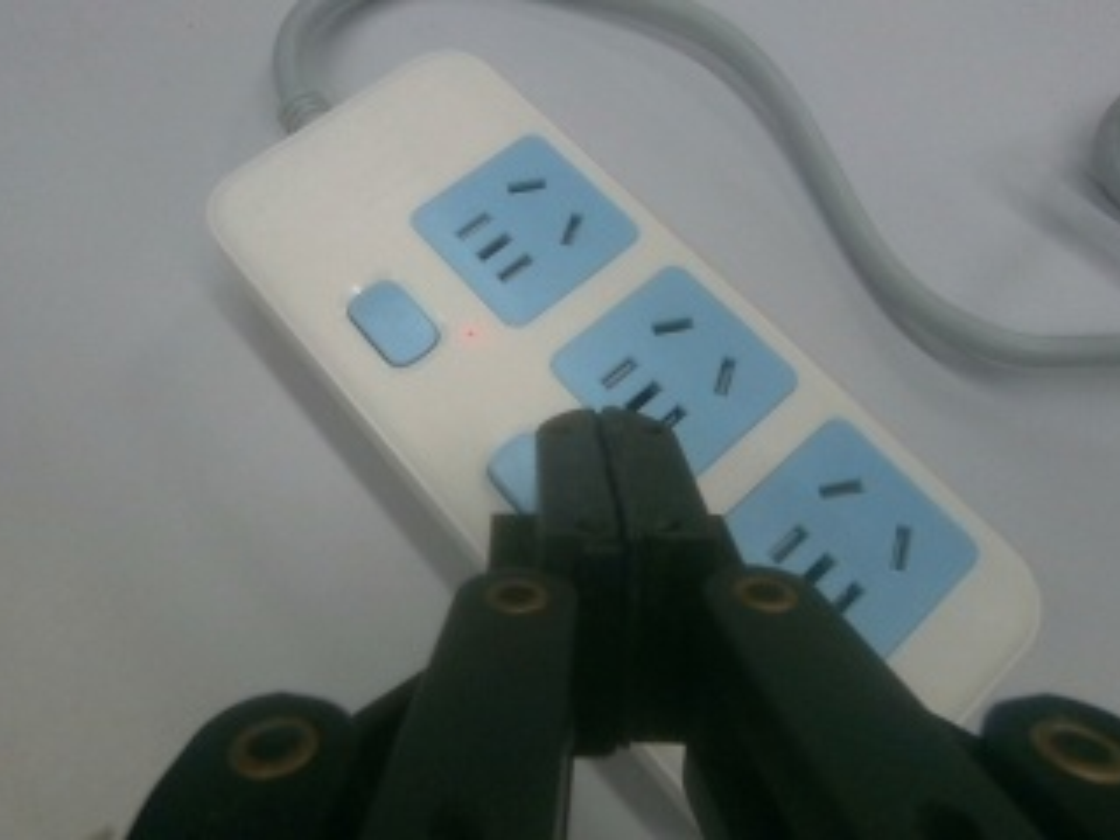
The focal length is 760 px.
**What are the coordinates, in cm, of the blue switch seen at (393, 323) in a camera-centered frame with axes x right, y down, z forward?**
(-2.5, -1.9, 14.3)

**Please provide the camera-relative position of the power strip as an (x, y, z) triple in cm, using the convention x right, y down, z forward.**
(-0.8, -2.6, 14.6)

